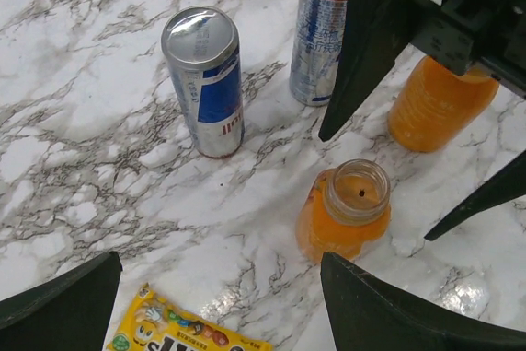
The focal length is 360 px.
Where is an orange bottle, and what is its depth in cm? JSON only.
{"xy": [439, 102], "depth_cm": 27.8}
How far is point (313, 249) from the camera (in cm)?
28.0
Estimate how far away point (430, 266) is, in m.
0.312
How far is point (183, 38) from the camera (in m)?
0.231
